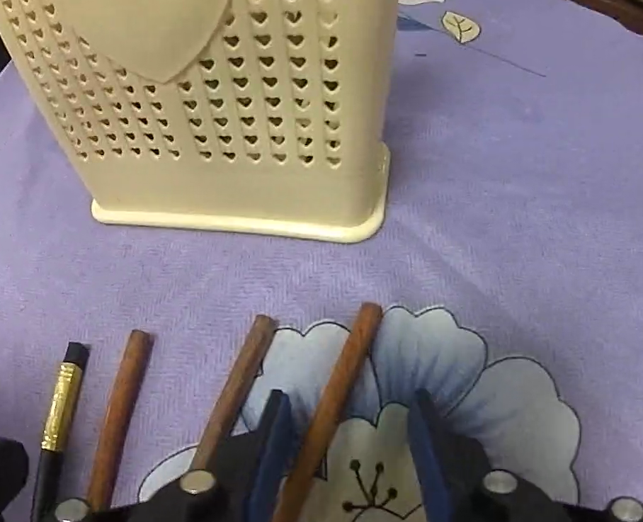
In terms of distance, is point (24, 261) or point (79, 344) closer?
point (79, 344)

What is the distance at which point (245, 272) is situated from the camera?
15.8 centimetres

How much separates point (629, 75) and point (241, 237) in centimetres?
28.9

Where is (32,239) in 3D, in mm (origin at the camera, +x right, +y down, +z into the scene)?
(-142, -13, 179)

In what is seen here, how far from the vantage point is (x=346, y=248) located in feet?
0.53

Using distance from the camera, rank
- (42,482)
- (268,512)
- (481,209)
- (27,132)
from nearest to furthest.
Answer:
(268,512) < (42,482) < (481,209) < (27,132)

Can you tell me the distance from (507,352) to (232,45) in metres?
0.12

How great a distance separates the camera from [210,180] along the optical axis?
15.3 centimetres

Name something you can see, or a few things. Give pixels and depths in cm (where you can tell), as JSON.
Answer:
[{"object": "gold band", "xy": [59, 414]}, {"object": "cream perforated holder", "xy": [205, 46], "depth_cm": 10.6}]

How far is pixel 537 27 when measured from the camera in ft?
0.93

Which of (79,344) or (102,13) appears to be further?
(79,344)

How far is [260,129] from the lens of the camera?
13.0 cm

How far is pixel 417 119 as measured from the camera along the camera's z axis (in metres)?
0.21

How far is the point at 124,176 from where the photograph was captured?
0.16m

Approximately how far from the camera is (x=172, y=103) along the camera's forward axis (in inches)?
4.89

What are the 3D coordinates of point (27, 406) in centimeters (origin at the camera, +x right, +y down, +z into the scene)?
(-11.1, 5.1, 12.8)

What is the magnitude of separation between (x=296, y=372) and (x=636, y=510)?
103 mm
